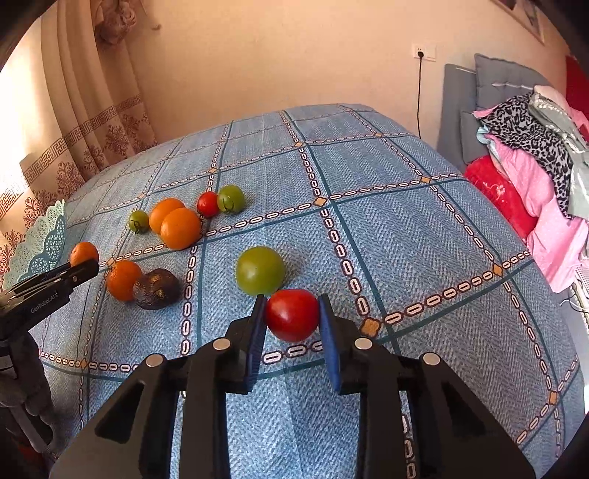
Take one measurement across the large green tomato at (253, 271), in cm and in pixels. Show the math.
Physical size ~ 3.2 cm
Edge pixels: (236, 271), (284, 271)
Size in pixels = 284 - 236 = 48 px
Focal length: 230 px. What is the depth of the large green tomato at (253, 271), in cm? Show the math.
Depth = focal length * physical size / size in pixels = 230 * 3.2 / 48 = 15.3 cm
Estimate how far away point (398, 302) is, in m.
0.13
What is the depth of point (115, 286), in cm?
14.8
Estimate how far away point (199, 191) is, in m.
0.27
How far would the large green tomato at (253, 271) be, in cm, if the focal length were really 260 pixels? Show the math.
Depth = focal length * physical size / size in pixels = 260 * 3.2 / 48 = 17.3 cm
